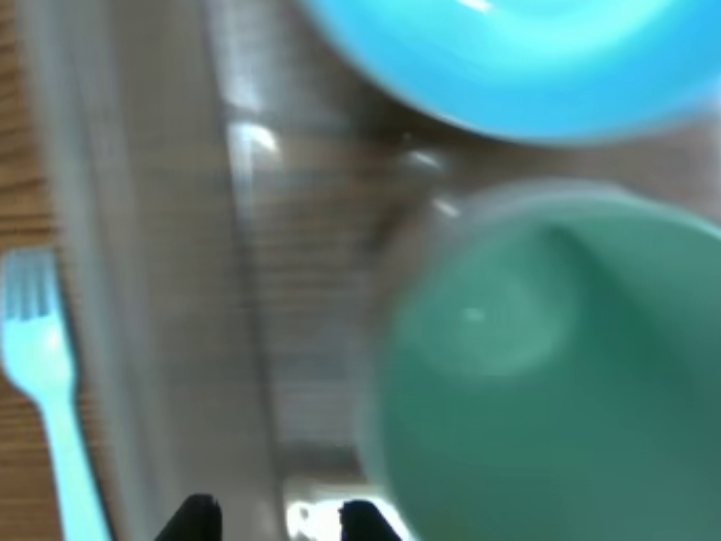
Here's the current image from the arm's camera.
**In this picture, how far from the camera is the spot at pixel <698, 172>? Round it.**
21 cm

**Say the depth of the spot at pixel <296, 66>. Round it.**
21 cm

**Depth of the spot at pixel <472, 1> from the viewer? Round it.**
18 cm

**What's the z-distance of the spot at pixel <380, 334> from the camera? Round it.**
23 cm

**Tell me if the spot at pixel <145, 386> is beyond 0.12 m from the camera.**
Yes

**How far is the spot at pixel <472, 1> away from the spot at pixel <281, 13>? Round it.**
6 cm

